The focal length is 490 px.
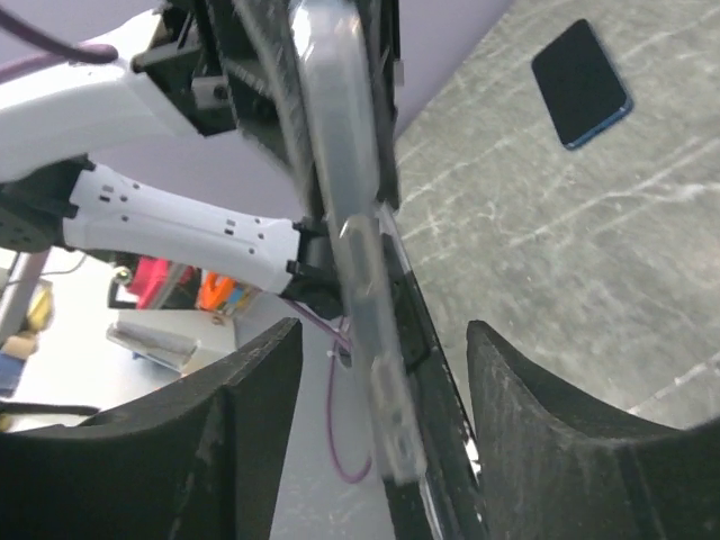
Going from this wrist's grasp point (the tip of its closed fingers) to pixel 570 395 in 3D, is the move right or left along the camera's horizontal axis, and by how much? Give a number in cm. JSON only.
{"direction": "right", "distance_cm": 3.1}

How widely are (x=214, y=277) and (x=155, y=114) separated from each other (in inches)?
27.07

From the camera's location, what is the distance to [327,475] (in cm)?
57.1

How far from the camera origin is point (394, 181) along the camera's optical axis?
4.84 inches

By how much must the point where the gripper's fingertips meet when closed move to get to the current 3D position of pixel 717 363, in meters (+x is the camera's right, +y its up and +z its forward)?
(0.225, -0.043, 0.147)

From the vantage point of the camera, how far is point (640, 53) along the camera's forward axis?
1.401 ft

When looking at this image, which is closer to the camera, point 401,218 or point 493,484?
point 493,484

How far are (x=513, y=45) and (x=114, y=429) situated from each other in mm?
631

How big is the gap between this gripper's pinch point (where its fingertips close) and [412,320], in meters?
0.40

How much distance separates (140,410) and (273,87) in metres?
0.09

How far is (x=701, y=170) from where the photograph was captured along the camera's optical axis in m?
0.35

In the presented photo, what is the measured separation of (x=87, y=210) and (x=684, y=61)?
0.52 metres

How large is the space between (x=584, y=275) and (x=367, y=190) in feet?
1.11

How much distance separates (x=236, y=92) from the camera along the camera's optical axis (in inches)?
6.74

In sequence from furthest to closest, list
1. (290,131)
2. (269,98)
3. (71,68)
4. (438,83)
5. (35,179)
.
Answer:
(438,83) → (35,179) → (71,68) → (269,98) → (290,131)

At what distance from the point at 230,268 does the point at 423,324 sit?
0.21 meters

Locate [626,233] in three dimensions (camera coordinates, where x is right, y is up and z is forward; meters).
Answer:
(0.216, 0.030, 0.378)

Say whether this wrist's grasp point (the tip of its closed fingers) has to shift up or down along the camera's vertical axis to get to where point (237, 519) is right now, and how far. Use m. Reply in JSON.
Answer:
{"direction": "down", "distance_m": 0.029}

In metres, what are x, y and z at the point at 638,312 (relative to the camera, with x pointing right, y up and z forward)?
(0.209, -0.032, 0.349)

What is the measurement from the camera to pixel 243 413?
0.10 metres

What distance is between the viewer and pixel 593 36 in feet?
1.54

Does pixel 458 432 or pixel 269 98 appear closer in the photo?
pixel 269 98

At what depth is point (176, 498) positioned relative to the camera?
2.77 inches

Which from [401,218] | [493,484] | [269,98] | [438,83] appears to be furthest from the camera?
[438,83]

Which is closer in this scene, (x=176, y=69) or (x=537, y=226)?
(x=176, y=69)

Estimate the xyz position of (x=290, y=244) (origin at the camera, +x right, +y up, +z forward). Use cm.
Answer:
(-6.7, 2.5, 48.5)

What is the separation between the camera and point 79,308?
292.3cm
